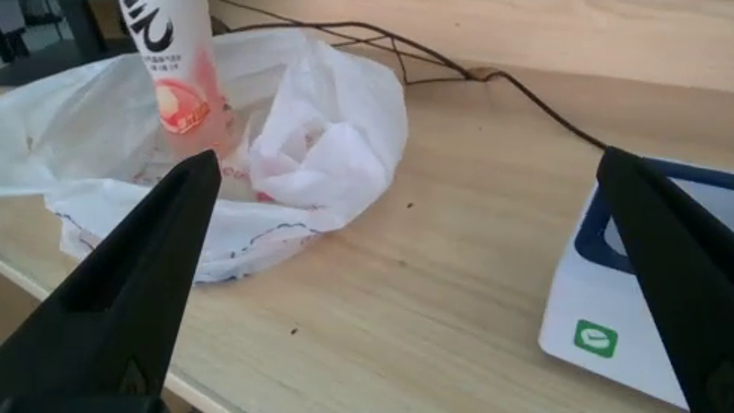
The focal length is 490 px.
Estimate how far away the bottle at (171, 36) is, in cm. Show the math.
Real size ~ 6.4 cm
Endpoints: (136, 47), (210, 25)
Apparent size = sqrt((210 - 136)**2 + (47 - 25)**2) = 77 px
Depth = focal length * real size / apparent size = 490 * 6.4 / 77 = 40.7 cm
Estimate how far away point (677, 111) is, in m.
0.490
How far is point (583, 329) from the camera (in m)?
0.244
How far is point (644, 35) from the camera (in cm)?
53.3
